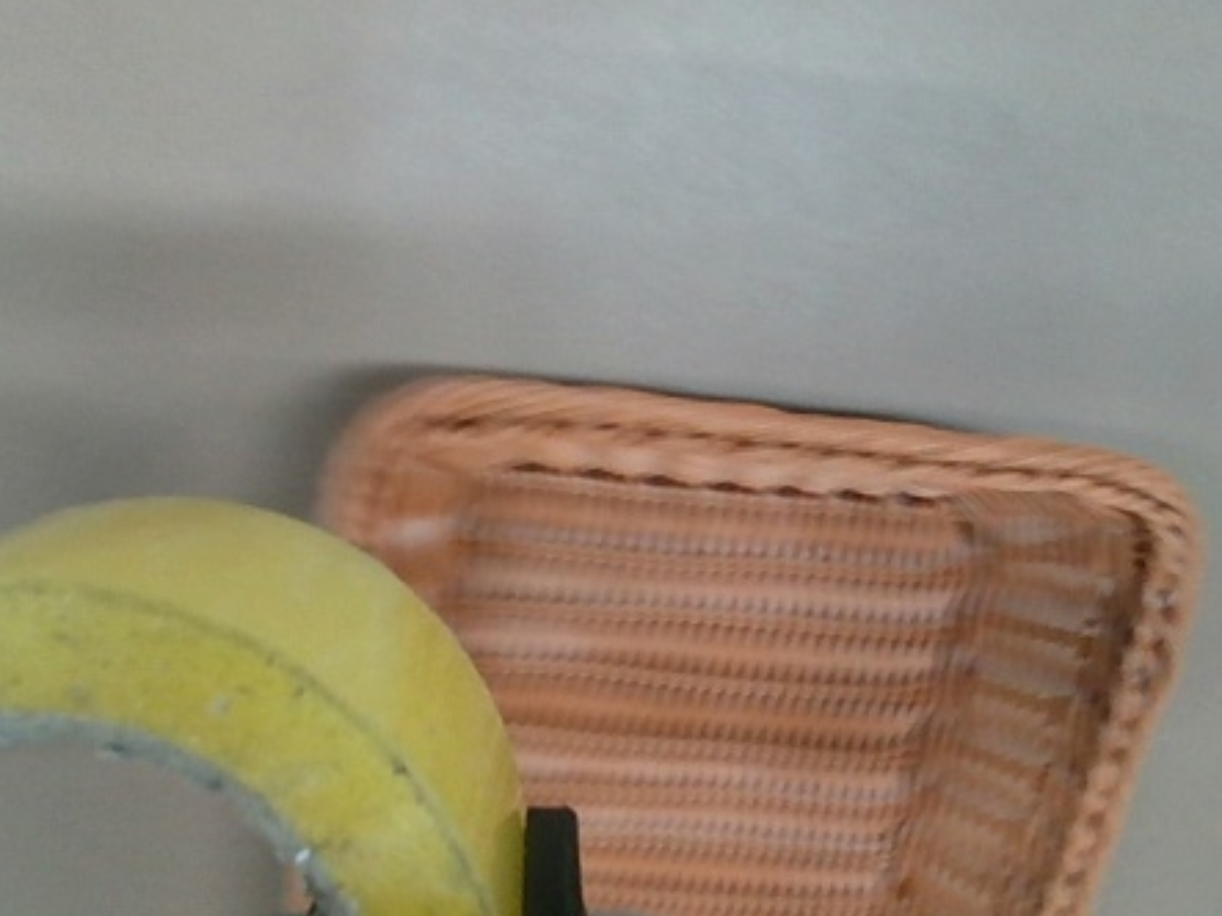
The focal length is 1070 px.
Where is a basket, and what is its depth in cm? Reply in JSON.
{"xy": [834, 669], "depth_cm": 35.9}
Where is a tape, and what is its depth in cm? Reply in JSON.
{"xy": [213, 641], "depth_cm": 11.0}
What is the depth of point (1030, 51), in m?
0.314
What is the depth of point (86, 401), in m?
0.317
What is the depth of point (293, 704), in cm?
11.2
